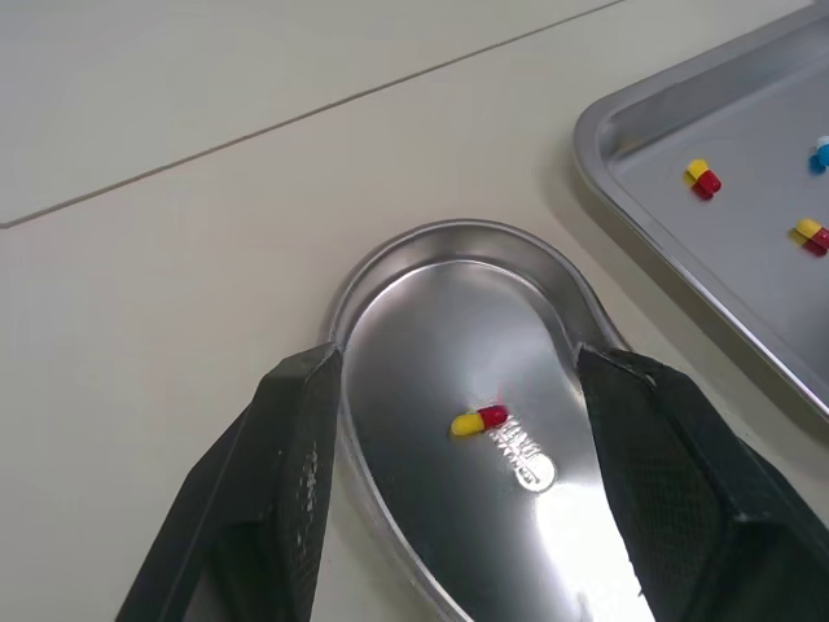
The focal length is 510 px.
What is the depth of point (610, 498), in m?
0.09
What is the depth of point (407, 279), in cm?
21.3
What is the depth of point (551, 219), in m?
0.23
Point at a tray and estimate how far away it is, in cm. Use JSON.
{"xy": [744, 106], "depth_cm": 28.9}
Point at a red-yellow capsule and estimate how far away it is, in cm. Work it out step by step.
Position in the image: (473, 421)
Endpoints: (451, 429), (507, 411)
Apparent size = √((507 - 451)² + (429 - 411)²) = 59 px
Actual size ≈ 2.2 cm
Distance = focal length × actual size / apparent size = 510 × 2.2 / 59 = 19.0 cm
